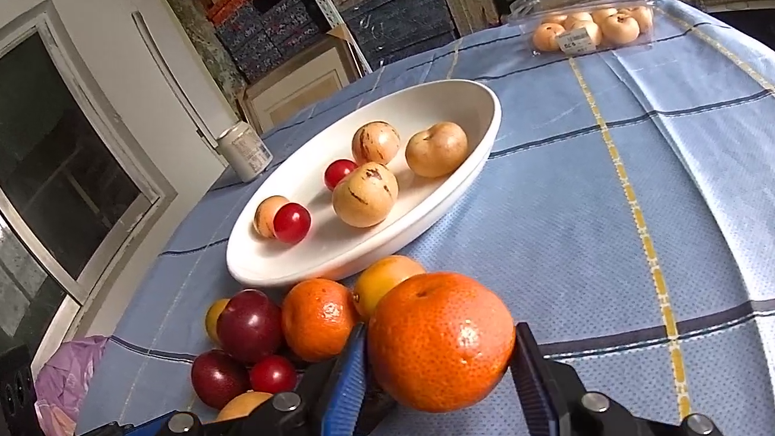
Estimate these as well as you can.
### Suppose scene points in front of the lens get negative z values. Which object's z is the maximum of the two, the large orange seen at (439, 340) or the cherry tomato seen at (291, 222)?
The large orange.

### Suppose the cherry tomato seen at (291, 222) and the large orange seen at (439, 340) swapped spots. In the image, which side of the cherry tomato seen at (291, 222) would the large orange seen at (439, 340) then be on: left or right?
Left.

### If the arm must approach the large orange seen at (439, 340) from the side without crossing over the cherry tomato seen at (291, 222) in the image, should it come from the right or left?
Right.

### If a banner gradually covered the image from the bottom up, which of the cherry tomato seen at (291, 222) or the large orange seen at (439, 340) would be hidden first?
The large orange.

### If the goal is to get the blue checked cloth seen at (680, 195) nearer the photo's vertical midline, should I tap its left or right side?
Right.

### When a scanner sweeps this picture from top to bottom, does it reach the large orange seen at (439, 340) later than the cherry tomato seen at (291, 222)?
Yes.

